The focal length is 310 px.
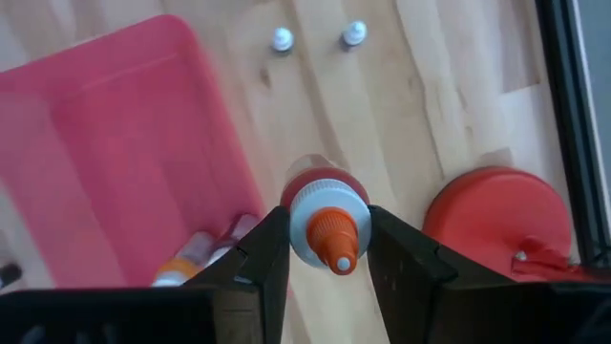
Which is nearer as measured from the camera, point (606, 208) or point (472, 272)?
point (472, 272)

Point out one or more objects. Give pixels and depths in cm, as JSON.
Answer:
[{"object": "orange bottle", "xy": [328, 225], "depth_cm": 9.4}]

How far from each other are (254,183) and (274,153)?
3.8 centimetres

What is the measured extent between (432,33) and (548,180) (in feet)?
0.66

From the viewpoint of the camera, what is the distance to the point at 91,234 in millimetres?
320

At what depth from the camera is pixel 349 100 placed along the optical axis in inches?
12.24

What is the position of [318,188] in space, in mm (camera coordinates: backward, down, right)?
(-103, 6, 5)

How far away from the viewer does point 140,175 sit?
313mm

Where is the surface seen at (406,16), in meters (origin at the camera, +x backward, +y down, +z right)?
(-0.301, -0.151, 0.099)

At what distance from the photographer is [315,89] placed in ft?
1.01

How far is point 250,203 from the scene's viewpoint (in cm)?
32.2

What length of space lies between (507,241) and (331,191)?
29.9 cm

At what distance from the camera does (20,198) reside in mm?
312

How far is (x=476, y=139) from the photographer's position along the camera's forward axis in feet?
1.06

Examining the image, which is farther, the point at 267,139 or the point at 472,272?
the point at 267,139

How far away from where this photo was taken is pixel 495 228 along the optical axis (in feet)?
1.03

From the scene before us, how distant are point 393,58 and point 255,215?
21.1 centimetres
